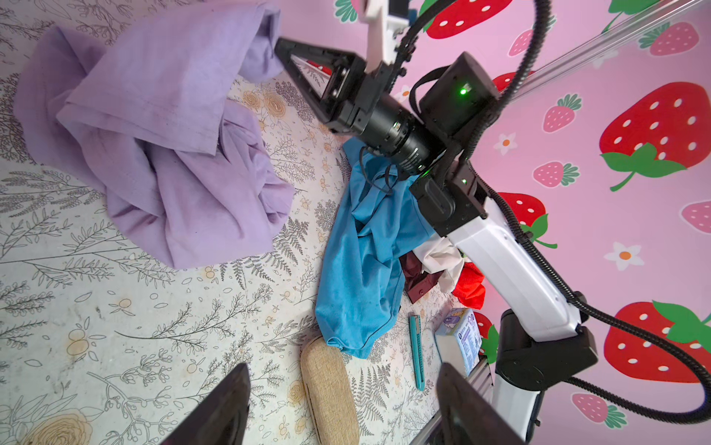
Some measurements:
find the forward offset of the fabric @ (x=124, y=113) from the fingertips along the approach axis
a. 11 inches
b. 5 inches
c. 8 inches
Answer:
b. 5 inches
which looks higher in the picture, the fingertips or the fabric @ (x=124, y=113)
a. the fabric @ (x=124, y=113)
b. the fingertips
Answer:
a. the fabric @ (x=124, y=113)
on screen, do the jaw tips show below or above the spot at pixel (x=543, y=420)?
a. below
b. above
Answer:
b. above
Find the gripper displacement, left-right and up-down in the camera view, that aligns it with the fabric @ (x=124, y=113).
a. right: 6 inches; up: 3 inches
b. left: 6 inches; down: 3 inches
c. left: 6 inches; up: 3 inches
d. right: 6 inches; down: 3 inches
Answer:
c. left: 6 inches; up: 3 inches
